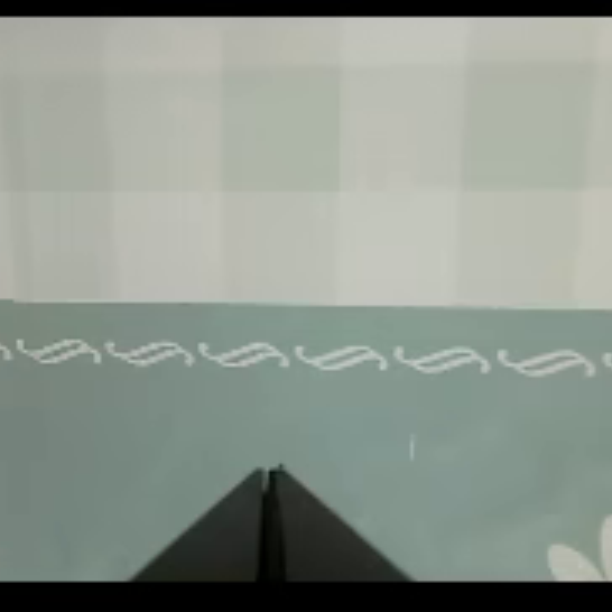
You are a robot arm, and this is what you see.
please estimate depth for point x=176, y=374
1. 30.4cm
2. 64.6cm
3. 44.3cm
1
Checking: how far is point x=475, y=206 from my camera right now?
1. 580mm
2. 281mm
2
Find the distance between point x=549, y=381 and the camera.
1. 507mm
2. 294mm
2
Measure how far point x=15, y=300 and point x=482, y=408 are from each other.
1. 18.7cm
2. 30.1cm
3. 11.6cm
1
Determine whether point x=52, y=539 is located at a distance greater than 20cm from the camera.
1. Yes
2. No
1
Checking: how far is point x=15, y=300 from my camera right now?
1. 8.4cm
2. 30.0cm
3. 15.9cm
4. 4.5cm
2
